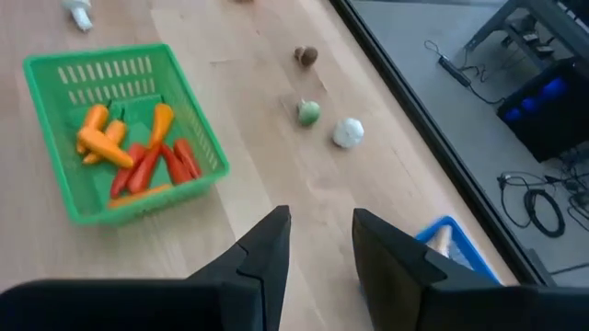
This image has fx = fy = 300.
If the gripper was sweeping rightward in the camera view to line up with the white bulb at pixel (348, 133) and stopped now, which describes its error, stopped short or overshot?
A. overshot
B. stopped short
B
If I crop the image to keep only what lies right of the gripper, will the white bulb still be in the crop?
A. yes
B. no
A
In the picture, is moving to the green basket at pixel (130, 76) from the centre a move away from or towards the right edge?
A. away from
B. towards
A
